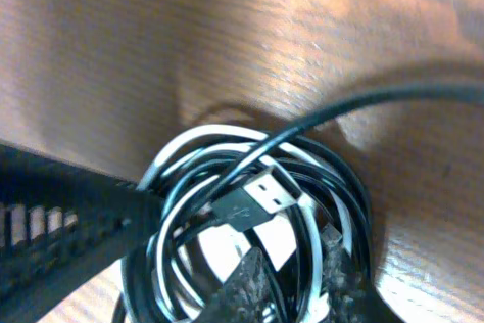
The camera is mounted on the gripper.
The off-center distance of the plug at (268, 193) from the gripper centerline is 0.6 cm to the left.
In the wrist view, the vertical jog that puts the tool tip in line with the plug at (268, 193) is 1.7 cm up.
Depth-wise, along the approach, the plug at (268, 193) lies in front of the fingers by 2.2 cm.
